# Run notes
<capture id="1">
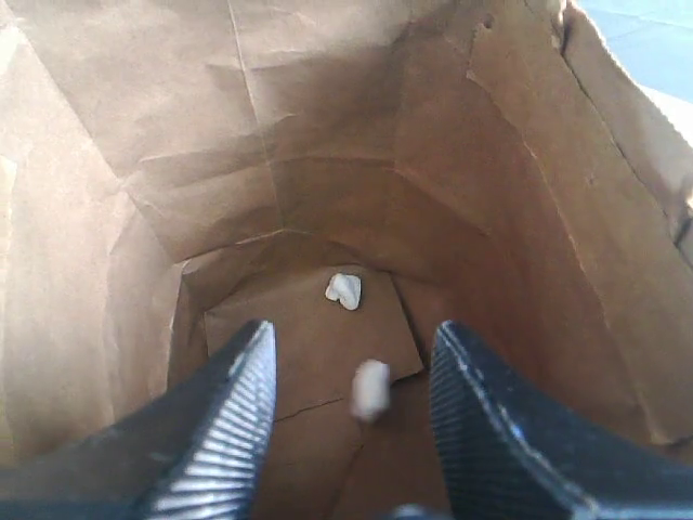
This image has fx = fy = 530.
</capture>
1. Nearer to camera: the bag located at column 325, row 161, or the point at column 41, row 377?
Pretty sure it's the point at column 41, row 377.
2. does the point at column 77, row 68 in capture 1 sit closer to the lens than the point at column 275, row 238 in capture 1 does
yes
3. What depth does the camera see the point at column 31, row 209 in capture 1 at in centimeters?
The camera is 19.7 cm from the point at column 31, row 209 in capture 1.
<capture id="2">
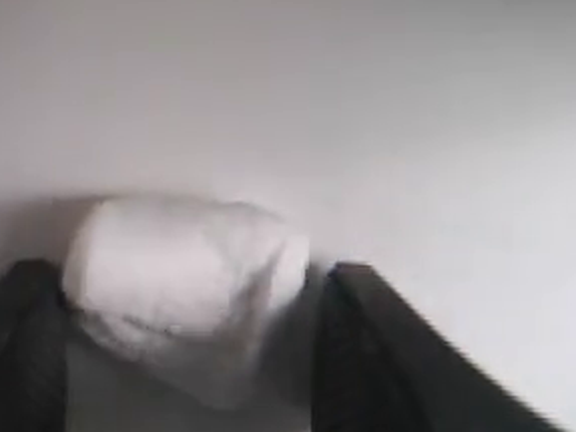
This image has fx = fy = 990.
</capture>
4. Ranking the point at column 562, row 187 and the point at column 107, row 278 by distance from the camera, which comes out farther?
It's the point at column 562, row 187.
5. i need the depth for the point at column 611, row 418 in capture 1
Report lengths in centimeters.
The point at column 611, row 418 in capture 1 sits about 16.6 cm away.
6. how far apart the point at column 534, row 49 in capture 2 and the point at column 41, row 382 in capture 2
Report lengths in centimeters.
About 7.5 cm apart.
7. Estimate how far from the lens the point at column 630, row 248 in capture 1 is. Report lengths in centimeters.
13.7 cm, roughly.
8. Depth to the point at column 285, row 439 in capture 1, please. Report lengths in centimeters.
I'd estimate 34.3 cm.
